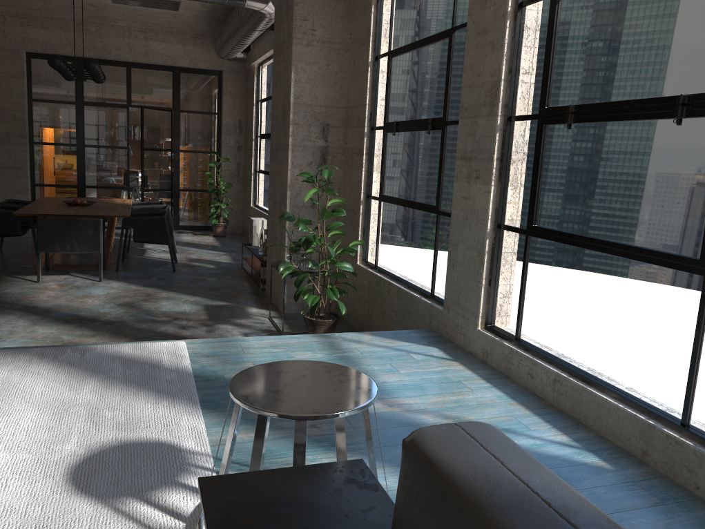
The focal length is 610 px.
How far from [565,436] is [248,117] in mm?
9967

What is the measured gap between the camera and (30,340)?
4995 mm

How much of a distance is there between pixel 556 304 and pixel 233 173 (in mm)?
9768

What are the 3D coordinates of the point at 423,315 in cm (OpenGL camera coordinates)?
(52, -38, -447)

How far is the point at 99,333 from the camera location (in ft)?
17.3

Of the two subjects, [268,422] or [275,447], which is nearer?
[268,422]

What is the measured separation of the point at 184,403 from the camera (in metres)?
2.82

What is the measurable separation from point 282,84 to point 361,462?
5.27 meters

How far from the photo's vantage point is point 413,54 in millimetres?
4783

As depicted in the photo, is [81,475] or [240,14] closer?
[81,475]

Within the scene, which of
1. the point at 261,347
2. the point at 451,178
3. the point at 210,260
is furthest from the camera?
the point at 210,260

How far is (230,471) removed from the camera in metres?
2.26

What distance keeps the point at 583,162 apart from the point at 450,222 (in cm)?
123

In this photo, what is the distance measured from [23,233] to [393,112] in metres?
5.55

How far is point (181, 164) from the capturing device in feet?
39.3

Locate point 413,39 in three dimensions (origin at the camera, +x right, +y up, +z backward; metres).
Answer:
(0.48, 1.76, -4.78)

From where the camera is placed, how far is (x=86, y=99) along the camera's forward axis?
11.2 m

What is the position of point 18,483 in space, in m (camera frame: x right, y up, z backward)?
(-1.14, -0.75, -2.09)

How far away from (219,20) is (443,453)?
10731 millimetres

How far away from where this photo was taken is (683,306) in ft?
7.93

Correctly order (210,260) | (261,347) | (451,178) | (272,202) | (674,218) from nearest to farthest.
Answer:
(674,218) → (261,347) → (451,178) → (272,202) → (210,260)

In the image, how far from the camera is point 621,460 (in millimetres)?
2513

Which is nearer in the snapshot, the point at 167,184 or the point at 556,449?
the point at 556,449
